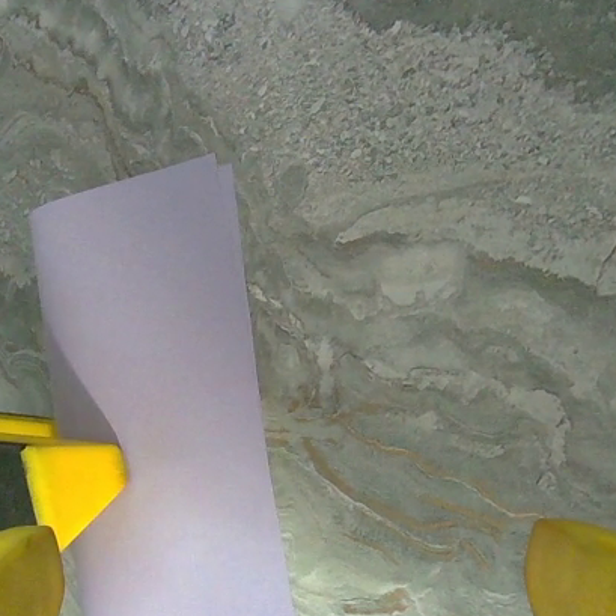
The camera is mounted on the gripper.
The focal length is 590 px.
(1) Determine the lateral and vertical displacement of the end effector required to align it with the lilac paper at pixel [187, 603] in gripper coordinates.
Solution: left by 0.038 m / down by 0.113 m
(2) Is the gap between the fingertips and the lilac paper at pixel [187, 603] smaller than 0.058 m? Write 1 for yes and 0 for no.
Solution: 0
